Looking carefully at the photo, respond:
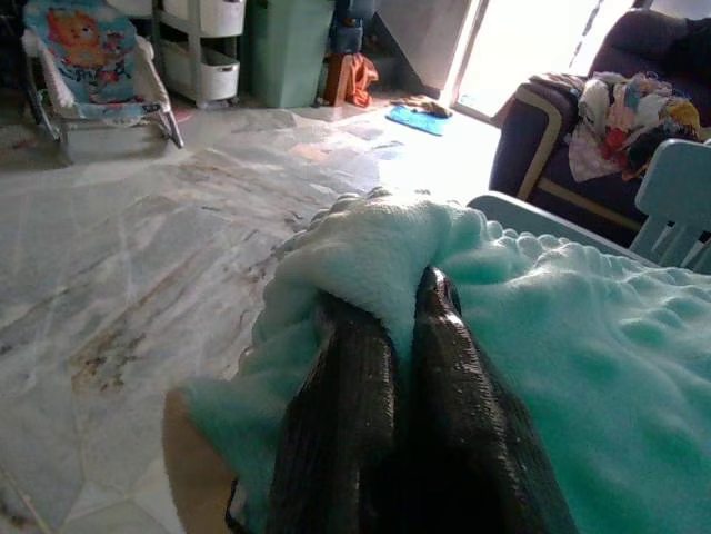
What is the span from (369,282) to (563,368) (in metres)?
0.050

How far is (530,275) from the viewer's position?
0.123 metres

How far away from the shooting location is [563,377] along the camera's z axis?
96 millimetres

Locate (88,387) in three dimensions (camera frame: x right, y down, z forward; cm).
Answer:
(-58.0, 26.5, 97.0)

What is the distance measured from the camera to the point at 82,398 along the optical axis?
95.0 cm

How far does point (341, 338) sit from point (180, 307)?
122.9cm

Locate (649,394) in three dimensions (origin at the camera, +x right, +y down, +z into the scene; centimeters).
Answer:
(6.1, 2.7, 9.5)

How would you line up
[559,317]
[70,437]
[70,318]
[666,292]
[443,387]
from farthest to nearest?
[70,318] > [70,437] > [666,292] > [559,317] > [443,387]

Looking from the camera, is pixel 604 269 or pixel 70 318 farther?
pixel 70 318

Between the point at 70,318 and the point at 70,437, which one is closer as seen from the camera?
the point at 70,437

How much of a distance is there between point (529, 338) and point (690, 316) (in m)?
0.067

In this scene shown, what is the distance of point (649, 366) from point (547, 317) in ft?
0.080

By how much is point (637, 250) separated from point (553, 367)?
1.313 meters

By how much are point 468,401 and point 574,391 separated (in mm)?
46

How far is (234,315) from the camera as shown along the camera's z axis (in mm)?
1219

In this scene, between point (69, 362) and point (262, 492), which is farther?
point (69, 362)

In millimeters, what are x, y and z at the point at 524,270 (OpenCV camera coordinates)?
(47, 2, 129)

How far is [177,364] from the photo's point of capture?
3.481ft

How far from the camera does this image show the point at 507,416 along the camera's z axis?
60 millimetres

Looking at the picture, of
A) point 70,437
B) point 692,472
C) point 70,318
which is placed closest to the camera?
point 692,472

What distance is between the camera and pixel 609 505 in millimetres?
78

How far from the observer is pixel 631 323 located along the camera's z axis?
0.120 m

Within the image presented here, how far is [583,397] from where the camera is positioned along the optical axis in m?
0.093
